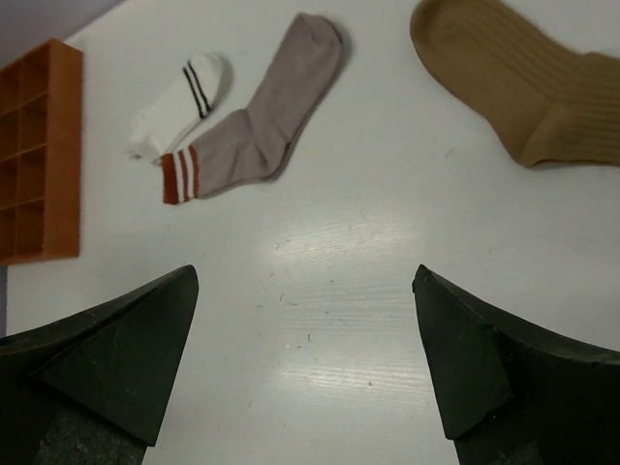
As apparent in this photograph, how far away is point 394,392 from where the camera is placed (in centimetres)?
34.6

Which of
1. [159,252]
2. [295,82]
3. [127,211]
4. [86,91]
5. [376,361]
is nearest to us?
[376,361]

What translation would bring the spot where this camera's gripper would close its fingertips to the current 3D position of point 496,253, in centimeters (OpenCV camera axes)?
(15.5, 0.1, 16.9)

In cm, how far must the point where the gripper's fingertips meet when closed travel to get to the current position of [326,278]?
24.5

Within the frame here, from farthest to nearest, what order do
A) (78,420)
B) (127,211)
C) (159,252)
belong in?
(127,211)
(159,252)
(78,420)

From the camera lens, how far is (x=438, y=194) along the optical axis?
1.136 feet

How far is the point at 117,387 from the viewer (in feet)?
0.303

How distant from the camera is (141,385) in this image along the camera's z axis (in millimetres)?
105

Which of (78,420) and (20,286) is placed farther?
(20,286)

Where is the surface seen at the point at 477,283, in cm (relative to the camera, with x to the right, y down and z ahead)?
(13.5, 4.5, 32.3)

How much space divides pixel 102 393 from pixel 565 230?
324mm

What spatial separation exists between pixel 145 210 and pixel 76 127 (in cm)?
21.4

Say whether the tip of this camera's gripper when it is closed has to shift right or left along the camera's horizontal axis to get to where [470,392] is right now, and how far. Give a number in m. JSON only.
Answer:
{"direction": "right", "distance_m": 0.044}

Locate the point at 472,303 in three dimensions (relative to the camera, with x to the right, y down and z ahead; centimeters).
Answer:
(4.3, 2.0, 10.5)

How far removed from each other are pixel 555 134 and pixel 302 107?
0.812 ft

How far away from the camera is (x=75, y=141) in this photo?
606 mm

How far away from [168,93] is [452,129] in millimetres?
398

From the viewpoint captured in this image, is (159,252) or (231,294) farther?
(159,252)

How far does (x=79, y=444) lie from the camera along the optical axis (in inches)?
3.14

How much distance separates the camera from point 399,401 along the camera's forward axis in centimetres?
34.4

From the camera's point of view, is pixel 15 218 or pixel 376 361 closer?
pixel 376 361

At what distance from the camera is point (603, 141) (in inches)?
11.09

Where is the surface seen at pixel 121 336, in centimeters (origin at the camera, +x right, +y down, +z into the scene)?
(-4.9, 2.6, 9.4)

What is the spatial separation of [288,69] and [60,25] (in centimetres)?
47.2

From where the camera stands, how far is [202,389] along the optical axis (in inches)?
17.89

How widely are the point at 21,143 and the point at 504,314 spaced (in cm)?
79.0

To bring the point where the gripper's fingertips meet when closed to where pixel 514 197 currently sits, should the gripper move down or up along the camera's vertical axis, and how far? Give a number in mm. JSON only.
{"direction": "up", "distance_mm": 46}
